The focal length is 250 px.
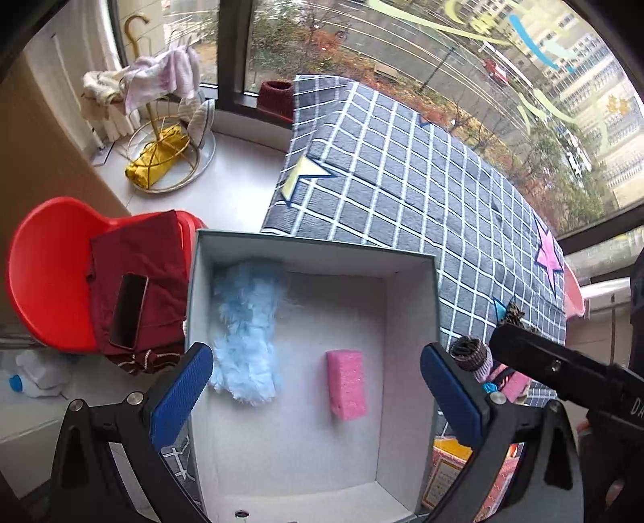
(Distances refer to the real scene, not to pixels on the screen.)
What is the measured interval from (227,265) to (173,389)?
16.8 cm

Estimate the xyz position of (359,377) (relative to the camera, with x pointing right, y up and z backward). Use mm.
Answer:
(41, -97, -217)

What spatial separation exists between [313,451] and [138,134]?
1.223 meters

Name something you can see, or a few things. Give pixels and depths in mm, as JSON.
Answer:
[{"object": "white box", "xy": [410, 305], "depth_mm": 240}, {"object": "black phone", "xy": [129, 309], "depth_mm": 401}, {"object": "grey checked blanket", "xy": [402, 181], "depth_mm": 340}, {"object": "dark red garment", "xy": [141, 273], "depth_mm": 431}]

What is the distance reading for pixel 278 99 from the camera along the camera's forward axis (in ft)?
2.181

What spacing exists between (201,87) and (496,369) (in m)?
1.236

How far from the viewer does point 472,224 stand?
36.9 cm

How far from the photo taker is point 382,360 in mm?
272

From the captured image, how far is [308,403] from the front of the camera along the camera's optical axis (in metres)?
0.240

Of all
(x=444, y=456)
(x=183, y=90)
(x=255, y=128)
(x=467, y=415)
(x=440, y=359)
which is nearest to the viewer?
(x=467, y=415)

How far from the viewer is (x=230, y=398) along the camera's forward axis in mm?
219

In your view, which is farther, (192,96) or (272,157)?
(272,157)

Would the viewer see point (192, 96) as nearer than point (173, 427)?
No

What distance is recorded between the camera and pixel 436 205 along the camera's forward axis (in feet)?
1.148

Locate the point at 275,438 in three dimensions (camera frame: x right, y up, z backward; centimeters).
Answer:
(-4.4, -17.6, -22.1)

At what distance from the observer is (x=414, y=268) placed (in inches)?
9.24

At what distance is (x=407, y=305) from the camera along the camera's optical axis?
246 mm

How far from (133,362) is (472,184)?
2.566 feet
